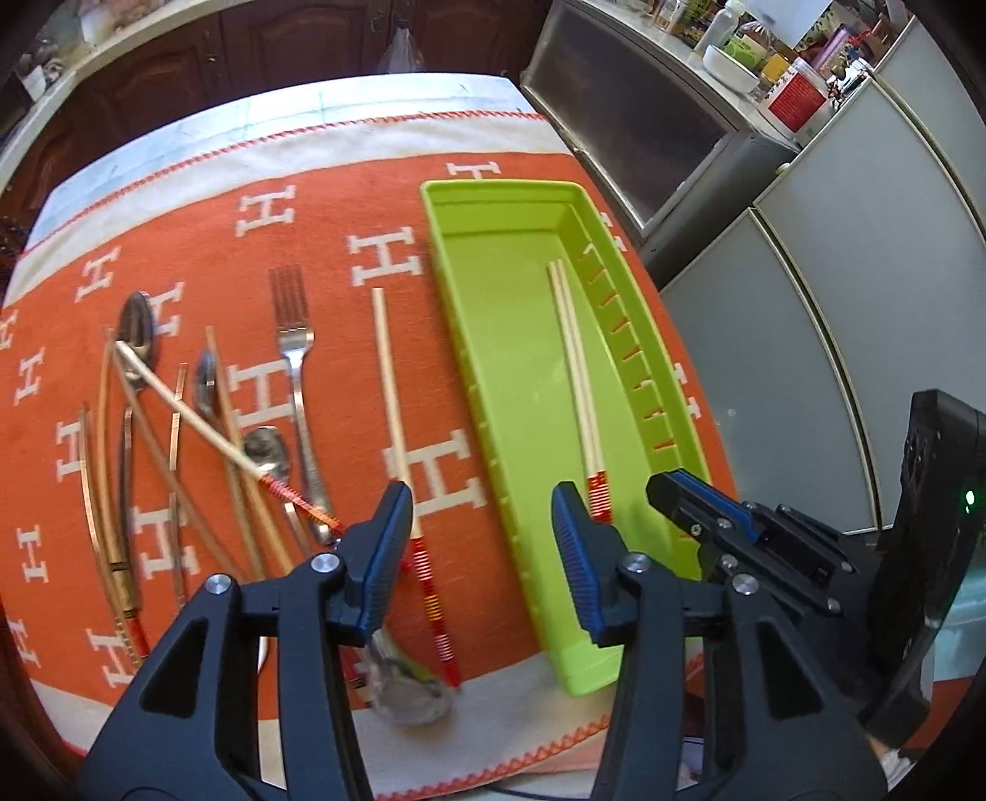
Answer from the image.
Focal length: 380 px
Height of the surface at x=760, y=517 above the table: 8.9 centimetres.
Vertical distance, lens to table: 20.8 centimetres.
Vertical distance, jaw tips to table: 7.7 centimetres.
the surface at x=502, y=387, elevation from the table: 0.0 centimetres.
